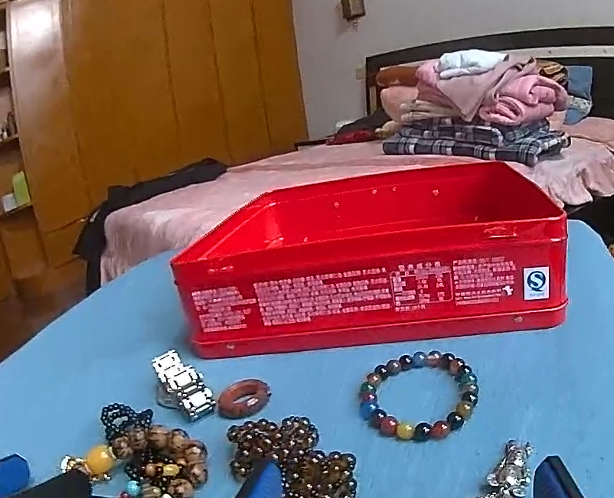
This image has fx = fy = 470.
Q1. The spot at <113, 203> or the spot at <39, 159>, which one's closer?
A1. spot at <113, 203>

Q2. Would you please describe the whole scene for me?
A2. An open red box with printed text on its side sits on a light blue surface, with bracelets and other beaded jewellery spread in front of it. Behind it is a bed with a pink cover and a pile of folded bedding. Tall wooden panels, which look like a wardrobe, stand along the left side of the room.

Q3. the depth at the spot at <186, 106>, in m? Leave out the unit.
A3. 3.385

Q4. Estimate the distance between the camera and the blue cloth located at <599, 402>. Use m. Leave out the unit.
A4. 0.176

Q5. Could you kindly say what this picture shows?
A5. It shows assorted jewellery and an open red box on a blue tabletop in a bedroom.

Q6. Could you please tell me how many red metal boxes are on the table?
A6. Just one.

